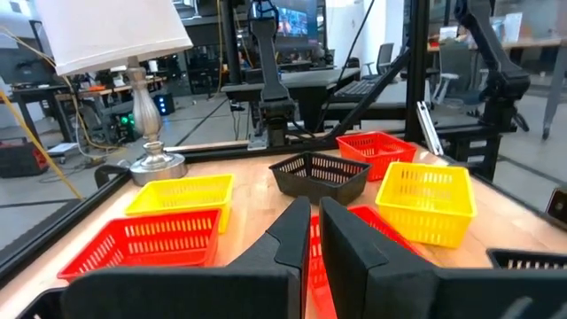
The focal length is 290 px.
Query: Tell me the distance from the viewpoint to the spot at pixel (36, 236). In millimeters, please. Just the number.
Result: 430
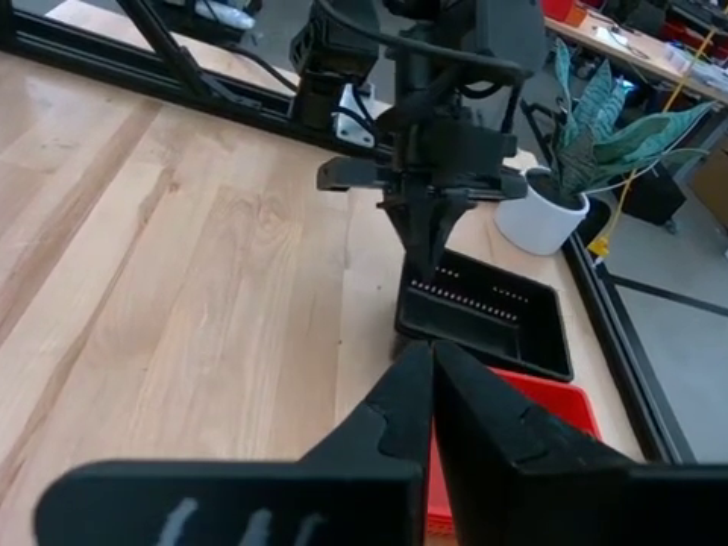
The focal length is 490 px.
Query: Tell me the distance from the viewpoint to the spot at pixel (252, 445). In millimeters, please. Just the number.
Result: 339
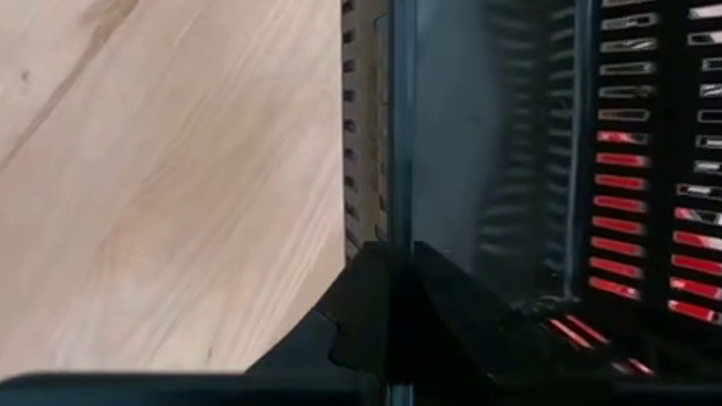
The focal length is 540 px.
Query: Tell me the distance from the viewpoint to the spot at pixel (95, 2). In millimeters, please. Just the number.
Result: 215
